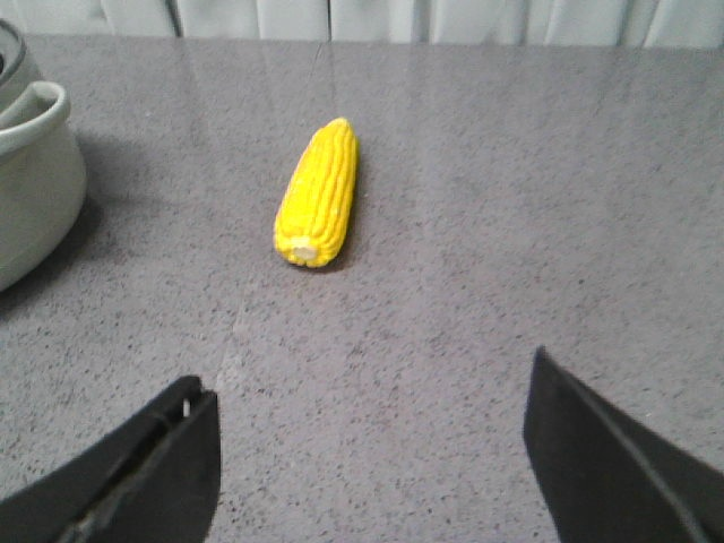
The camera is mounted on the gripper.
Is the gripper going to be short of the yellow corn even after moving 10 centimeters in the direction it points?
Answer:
Yes.
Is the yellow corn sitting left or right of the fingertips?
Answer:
Left.
